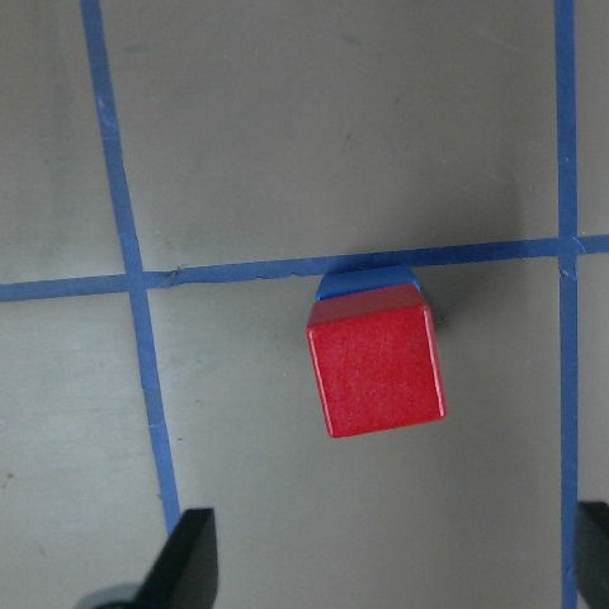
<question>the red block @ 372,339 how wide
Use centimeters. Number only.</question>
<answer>4.9</answer>
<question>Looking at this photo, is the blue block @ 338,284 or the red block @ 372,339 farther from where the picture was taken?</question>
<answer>blue block</answer>
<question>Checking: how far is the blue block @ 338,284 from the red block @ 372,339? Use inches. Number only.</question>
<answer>2.5</answer>
